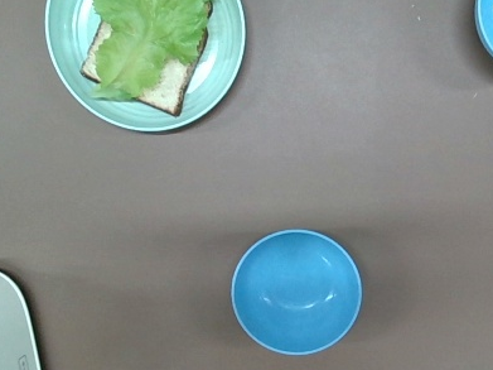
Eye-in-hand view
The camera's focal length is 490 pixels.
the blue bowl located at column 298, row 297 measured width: 5.3 inches
